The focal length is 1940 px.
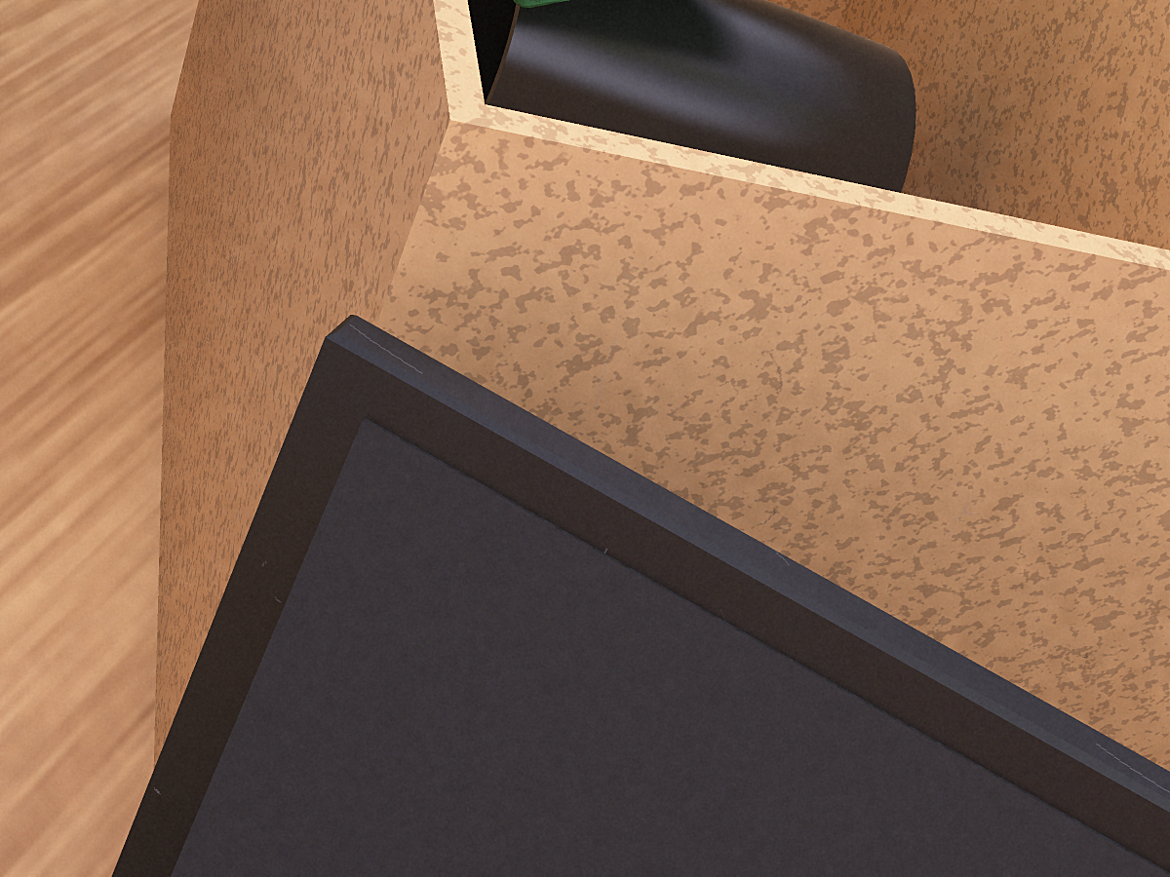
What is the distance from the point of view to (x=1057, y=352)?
1.039 feet

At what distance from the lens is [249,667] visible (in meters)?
0.284

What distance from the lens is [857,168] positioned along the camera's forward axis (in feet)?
1.603

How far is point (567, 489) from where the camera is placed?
0.253 meters

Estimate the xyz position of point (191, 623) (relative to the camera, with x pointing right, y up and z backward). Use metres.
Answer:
(-0.085, -0.040, -0.421)

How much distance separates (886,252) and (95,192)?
34.4cm

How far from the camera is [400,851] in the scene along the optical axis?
28.9 centimetres

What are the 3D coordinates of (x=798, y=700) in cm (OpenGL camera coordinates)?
(2.8, -3.4, -25.5)

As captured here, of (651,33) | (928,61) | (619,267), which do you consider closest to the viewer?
(619,267)

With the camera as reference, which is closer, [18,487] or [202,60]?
[18,487]

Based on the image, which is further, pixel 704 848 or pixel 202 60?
pixel 202 60

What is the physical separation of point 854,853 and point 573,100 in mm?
243

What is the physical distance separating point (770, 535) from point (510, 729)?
8.3cm

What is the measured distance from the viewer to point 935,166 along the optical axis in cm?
54.4

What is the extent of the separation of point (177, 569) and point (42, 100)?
213mm

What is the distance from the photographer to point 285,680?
0.925 feet

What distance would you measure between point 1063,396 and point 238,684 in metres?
0.143

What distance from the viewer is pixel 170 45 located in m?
0.645

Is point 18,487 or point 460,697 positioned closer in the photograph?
point 460,697

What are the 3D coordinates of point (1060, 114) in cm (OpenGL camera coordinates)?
(11.9, 8.1, -48.7)

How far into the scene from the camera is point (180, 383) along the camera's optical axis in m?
0.497

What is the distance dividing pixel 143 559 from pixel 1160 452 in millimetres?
258

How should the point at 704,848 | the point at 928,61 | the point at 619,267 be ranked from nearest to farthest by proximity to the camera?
the point at 704,848, the point at 619,267, the point at 928,61
